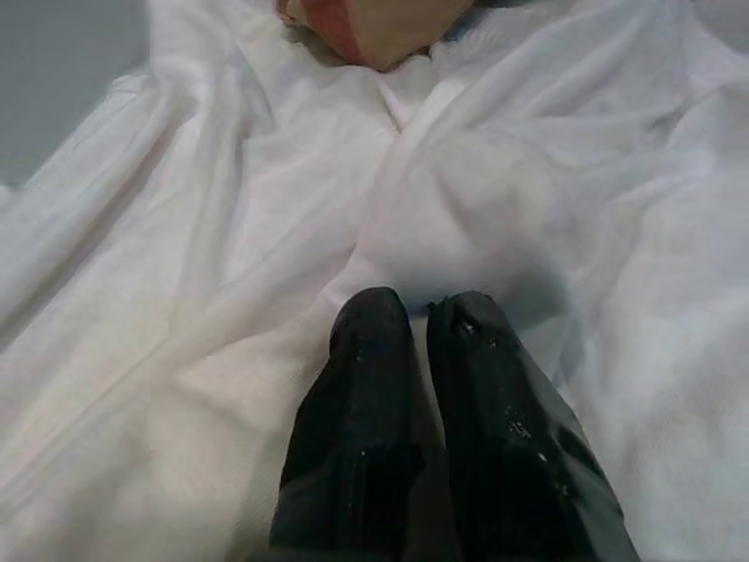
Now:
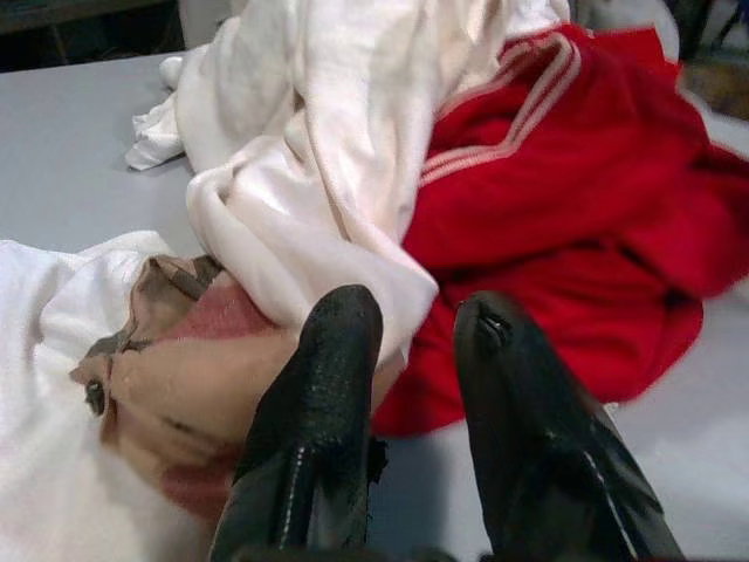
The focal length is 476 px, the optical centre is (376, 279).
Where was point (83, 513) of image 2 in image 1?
[441, 88]
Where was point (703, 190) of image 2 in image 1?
out of view
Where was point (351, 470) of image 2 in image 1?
on the gripper
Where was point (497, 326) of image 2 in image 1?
on the gripper
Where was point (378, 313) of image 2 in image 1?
on the gripper
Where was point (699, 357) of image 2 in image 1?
out of view
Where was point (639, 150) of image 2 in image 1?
out of view
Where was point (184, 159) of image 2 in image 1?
out of view
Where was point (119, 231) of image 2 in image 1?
out of view
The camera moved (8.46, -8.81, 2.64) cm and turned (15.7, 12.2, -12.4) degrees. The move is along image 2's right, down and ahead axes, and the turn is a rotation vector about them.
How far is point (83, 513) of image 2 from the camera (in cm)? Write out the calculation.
Same point in image 1: (441, 88)
Lens distortion: small
With the camera's turn undone = (441, 88) rotated by (-15.7, -12.2, 12.4) degrees = (361, 235)
Disparity in x = 361 - 83 = 278 px
Pixels from centre = 361 - 376 = -15 px
Depth = (focal length * move right - pixels from centre * move ahead) / disparity = (476 * 8.46 - (-15) * 2.64) / 278 = (4026.96 - (-39.6)) / 278 = 4066.56 / 278 = 14.6 cm
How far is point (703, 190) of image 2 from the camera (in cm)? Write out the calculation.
Same point in image 1: out of view, so can't triangulate
Depth ~ 17.9 cm
